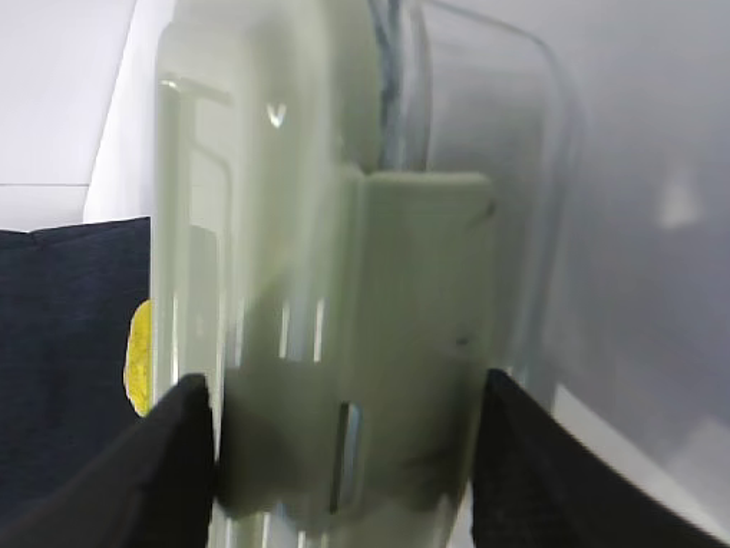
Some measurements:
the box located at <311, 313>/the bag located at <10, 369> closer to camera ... the box
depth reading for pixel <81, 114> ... 68.9 cm
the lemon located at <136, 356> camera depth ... 33.8 cm
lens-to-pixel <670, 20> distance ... 10.9 cm
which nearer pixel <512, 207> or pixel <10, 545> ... pixel <10, 545>
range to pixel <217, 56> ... 10.7 cm
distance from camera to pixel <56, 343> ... 39.1 cm
